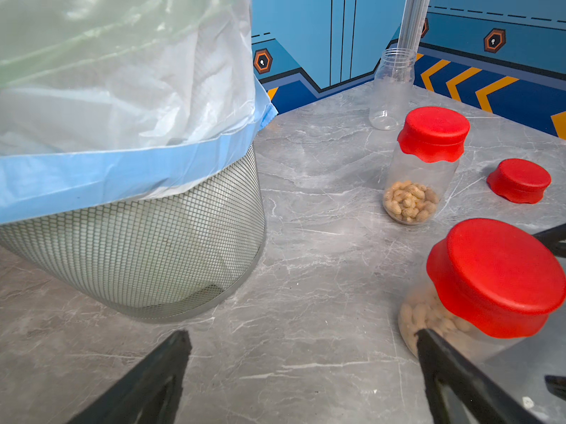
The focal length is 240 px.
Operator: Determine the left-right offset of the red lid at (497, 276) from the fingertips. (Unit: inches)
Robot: right by 4.6
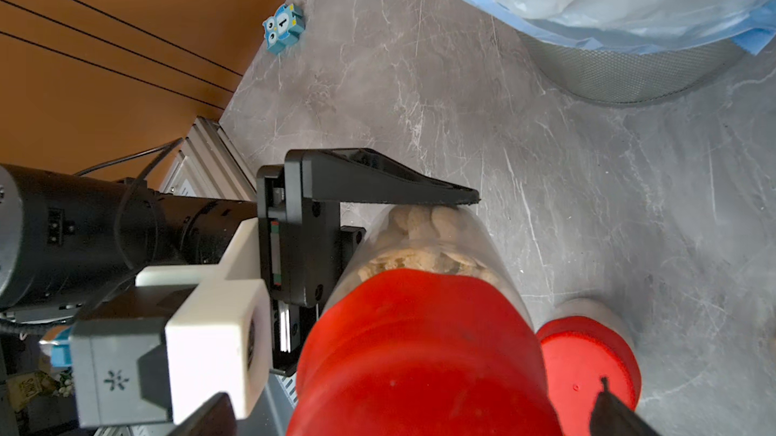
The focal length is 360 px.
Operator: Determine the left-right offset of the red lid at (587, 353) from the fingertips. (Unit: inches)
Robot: right by 4.3
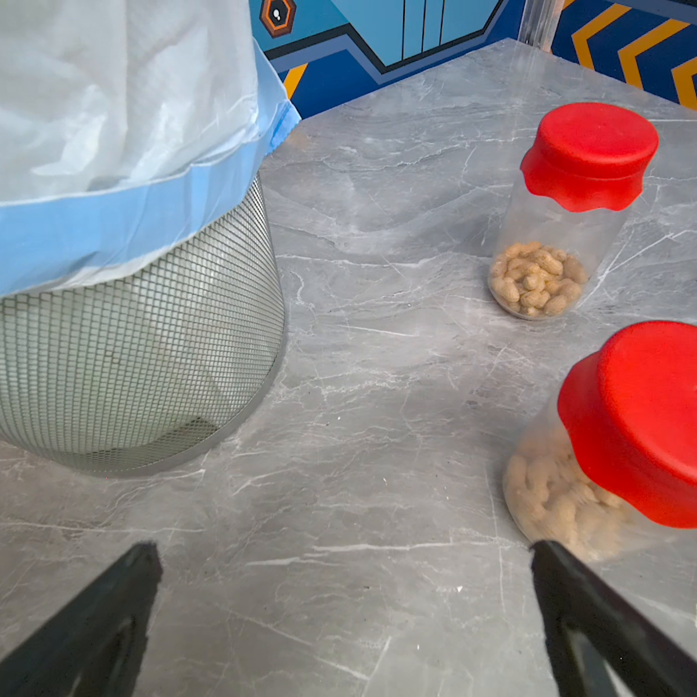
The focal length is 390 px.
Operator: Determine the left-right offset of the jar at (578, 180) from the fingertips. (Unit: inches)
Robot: right by 5.3
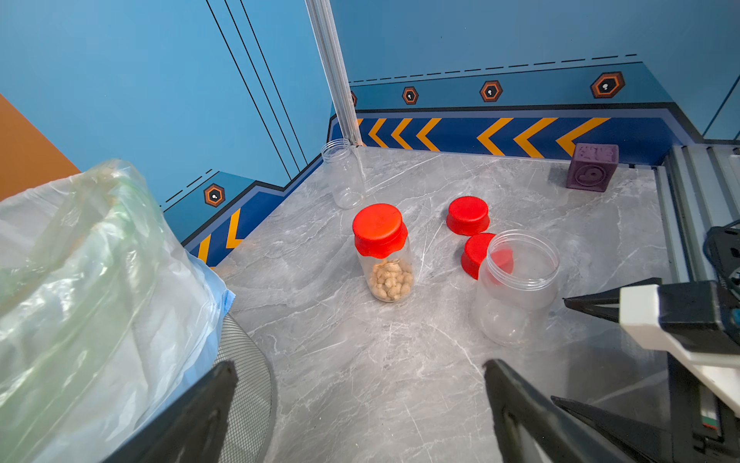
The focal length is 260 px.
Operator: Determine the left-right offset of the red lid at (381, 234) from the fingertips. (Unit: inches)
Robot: right by 0.9
